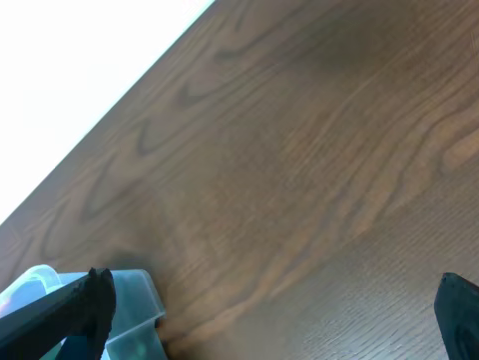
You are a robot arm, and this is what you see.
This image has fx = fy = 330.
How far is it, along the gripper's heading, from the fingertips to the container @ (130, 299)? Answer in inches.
8.0in.
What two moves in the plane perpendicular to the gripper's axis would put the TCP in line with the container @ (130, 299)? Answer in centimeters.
16.7cm left, 20.7cm down.
